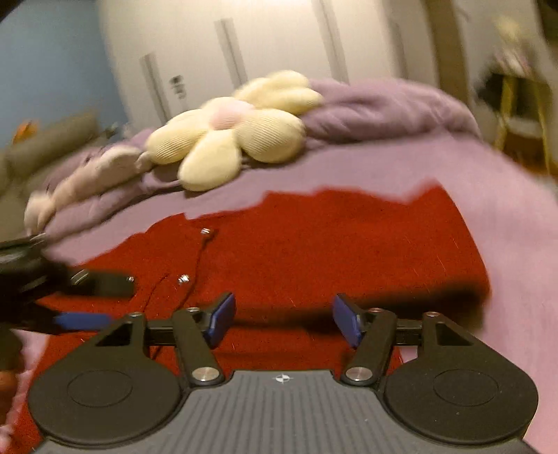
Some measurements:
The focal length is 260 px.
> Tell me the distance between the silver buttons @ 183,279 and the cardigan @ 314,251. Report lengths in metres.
0.165 metres.
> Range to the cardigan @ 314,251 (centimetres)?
28.0 centimetres.
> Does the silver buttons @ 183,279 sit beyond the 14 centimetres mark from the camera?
Yes.
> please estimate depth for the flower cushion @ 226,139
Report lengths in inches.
25.3 inches.
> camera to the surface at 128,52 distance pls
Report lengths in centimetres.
169.6 centimetres.
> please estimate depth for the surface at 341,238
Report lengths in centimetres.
27.9 centimetres.
